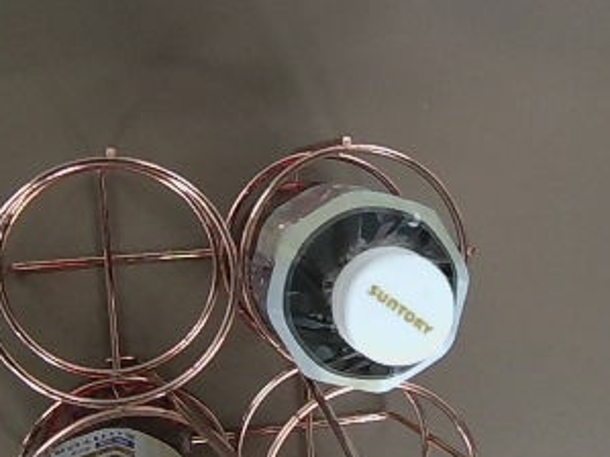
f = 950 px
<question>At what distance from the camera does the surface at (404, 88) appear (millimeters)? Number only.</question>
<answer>471</answer>
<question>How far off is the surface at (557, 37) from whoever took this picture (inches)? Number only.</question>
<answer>19.2</answer>
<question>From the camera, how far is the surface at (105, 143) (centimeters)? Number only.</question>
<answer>44.1</answer>
